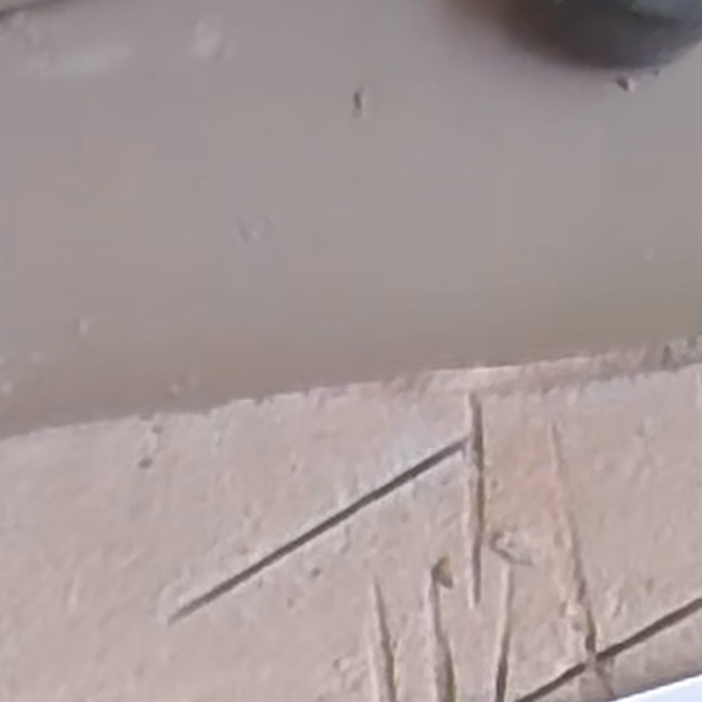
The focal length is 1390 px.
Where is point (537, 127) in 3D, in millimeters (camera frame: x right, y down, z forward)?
(53, -63, 387)

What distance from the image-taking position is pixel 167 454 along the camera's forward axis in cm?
29.0

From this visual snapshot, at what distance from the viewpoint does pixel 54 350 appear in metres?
0.373

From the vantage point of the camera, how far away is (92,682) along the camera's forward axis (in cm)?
27.8

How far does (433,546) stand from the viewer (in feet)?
0.929

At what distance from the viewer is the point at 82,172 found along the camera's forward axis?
0.387 metres

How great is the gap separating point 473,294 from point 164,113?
3.95 inches

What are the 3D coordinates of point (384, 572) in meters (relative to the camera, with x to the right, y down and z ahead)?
(0.007, 0.044, 0.282)

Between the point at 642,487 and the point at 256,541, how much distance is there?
0.259 feet

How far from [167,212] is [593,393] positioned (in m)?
0.145

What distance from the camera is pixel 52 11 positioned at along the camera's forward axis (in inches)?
15.61

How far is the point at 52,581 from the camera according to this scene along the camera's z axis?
0.929ft

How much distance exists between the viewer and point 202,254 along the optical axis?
381 millimetres

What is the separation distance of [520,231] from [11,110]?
0.145 m

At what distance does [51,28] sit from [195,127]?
50 mm

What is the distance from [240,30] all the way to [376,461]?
16.2 centimetres

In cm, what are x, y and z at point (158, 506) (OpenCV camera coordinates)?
(-3.8, 3.1, 28.8)

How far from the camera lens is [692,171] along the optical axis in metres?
0.382
